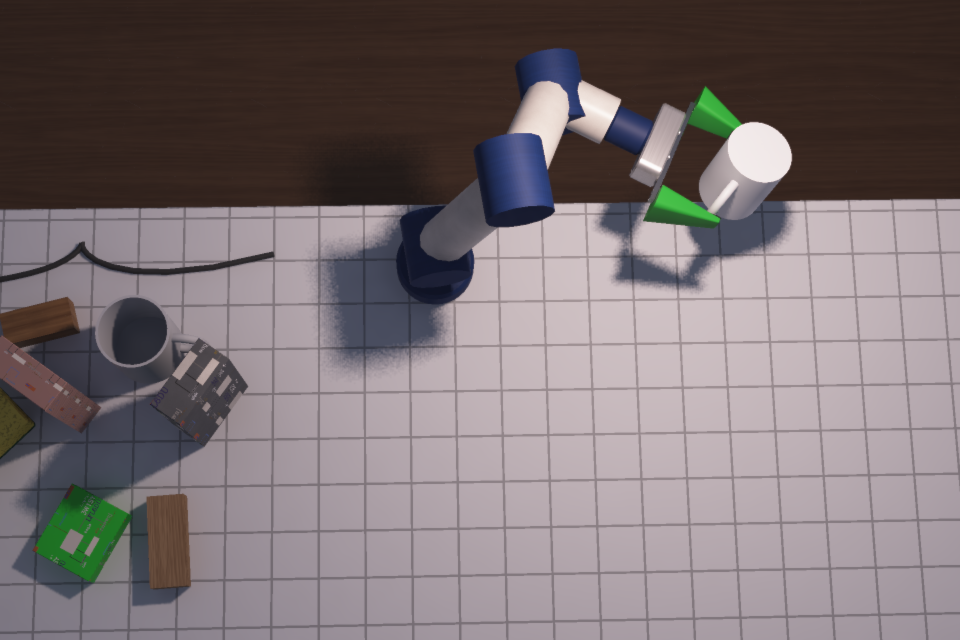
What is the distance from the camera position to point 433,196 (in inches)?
99.65

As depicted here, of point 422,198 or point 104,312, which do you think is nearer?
point 104,312

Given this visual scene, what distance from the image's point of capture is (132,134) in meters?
2.537

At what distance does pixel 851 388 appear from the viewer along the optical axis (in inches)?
70.70

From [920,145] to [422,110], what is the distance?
2.753 feet

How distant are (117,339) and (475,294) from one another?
419 mm

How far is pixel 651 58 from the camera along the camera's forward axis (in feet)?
8.510

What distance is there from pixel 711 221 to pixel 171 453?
665 mm

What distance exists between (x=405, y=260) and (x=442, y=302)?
6.6cm

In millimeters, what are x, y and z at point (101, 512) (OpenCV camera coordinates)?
(-423, 215, 1710)

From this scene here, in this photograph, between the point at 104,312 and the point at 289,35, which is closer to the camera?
the point at 104,312

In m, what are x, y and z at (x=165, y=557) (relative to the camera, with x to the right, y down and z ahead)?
(-0.350, 0.264, 1.703)

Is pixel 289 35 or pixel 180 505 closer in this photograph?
pixel 180 505

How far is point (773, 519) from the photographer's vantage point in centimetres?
176.1

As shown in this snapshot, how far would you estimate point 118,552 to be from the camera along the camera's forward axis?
5.676 feet

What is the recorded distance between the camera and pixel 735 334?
1.805 m

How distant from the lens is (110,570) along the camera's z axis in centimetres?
172.6
